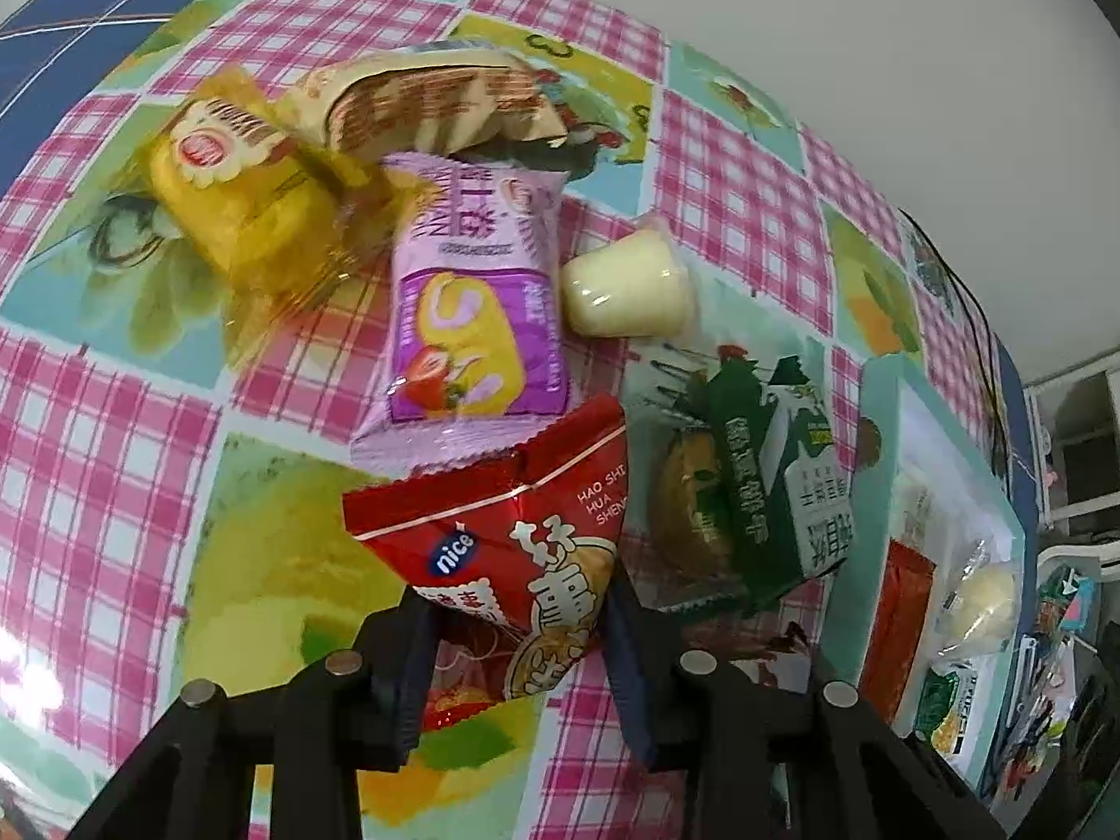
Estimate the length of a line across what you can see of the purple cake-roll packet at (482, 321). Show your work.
Real span ≈ 4.3 cm
Opposite edges: (392, 311), (560, 331)
Span in the image = √((560 - 392)² + (331 - 311)²) = 169 px
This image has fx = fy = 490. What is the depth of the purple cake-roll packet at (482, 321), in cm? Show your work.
Distance from the camera = focal length × real span / span in the image = 490 × 4.3 / 169 = 12.5 cm
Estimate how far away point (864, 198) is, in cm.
27.4
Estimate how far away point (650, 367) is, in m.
0.176
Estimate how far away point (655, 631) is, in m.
0.088
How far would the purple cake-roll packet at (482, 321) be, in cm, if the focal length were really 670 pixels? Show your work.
Distance from the camera = focal length × real span / span in the image = 670 × 4.3 / 169 = 17.0 cm
